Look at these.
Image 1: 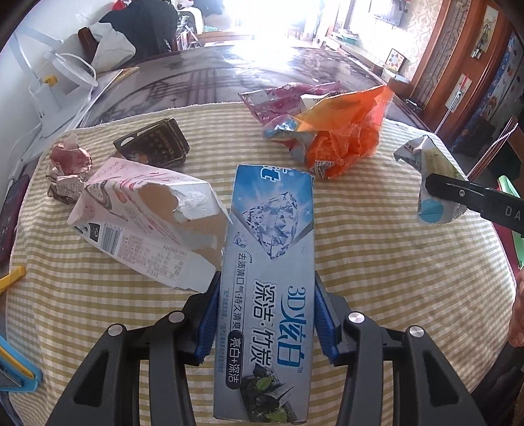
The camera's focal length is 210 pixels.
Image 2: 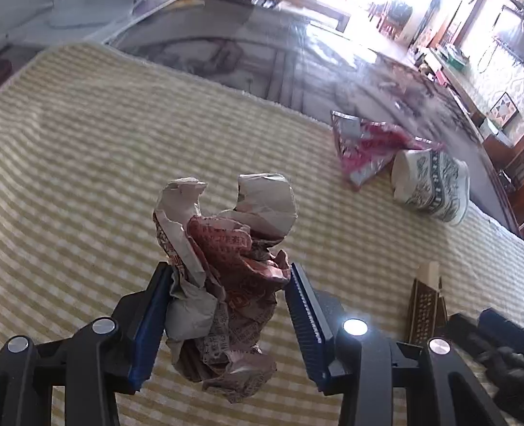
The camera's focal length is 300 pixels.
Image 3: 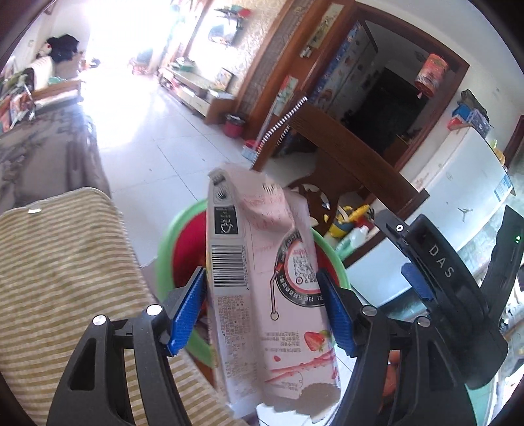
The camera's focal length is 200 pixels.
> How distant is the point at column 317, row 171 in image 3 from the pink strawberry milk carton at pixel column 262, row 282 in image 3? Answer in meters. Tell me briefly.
About 0.408 m.
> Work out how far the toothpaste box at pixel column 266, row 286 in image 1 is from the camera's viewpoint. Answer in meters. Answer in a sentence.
The camera is 0.097 m from the toothpaste box at pixel column 266, row 286 in image 1.
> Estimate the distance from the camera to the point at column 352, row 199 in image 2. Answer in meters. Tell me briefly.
It's roughly 0.260 m from the lens.
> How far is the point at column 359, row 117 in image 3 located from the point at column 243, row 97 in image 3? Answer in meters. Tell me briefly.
It's about 2.170 m.
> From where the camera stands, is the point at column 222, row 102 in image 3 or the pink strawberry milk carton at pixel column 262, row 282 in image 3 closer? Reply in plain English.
Going with the pink strawberry milk carton at pixel column 262, row 282 in image 3.
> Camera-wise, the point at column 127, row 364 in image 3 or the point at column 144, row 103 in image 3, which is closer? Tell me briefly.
The point at column 127, row 364 in image 3, I think.
